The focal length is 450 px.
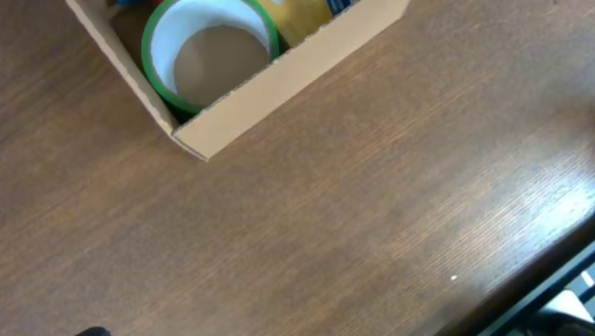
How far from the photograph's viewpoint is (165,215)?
1.129 feet

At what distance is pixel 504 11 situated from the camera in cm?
36.0

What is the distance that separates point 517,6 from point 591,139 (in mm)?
127

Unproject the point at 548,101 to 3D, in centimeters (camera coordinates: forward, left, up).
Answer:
(35.3, -20.8, 5.5)

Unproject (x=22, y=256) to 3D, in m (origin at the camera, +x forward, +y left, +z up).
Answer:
(0.341, 0.200, -0.065)

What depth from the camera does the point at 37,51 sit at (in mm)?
358

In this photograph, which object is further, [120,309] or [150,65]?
[120,309]

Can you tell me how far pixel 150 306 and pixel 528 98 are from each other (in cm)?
33.9

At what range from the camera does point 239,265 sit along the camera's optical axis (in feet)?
1.11

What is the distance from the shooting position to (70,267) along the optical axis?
34.0 cm

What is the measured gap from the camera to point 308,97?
0.35 m

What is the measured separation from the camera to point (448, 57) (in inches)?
14.04

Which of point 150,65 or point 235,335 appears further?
point 235,335

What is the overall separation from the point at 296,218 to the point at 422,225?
9.9 centimetres

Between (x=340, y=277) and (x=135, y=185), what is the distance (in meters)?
0.17

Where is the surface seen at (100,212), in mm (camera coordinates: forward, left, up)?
(344, 145, -34)

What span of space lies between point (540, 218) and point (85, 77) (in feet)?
1.22

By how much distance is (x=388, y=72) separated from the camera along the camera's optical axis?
35.5 cm

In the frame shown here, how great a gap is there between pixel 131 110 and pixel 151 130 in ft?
0.07

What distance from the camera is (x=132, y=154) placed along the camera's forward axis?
1.145ft
